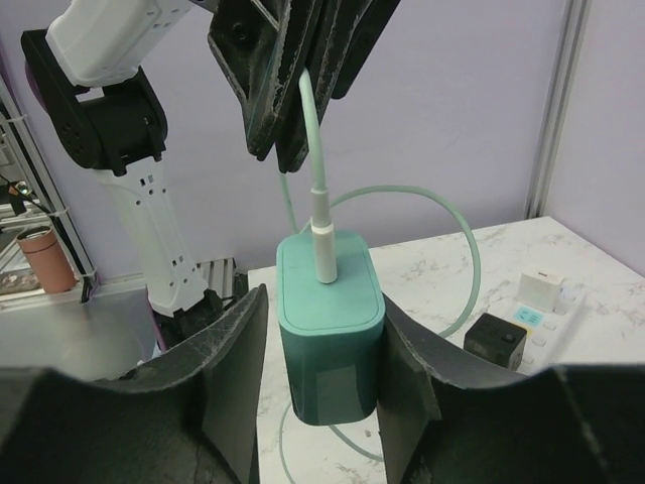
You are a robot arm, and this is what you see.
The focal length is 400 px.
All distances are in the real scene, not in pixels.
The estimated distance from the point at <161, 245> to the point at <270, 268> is 38 cm.
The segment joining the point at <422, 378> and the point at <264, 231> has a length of 81 cm.
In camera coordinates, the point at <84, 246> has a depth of 80 cm.
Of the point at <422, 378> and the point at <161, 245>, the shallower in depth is the point at <422, 378>.
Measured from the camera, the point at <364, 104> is 76 cm away.
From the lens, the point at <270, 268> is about 83 cm away.
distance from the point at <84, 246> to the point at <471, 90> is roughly 85 cm
